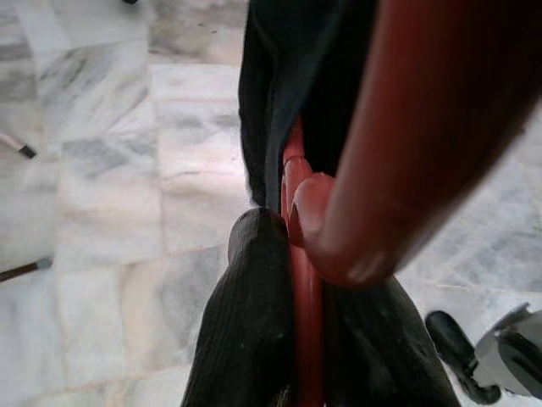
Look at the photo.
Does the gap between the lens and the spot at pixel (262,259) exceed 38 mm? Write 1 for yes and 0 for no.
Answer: 1
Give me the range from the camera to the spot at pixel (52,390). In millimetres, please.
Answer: 730 mm
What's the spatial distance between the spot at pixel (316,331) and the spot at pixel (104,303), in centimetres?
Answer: 84.6 cm
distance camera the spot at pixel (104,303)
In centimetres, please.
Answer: 78.2 cm
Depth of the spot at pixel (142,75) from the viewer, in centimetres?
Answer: 97.0 cm
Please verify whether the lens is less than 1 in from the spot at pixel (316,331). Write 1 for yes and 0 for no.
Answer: 0
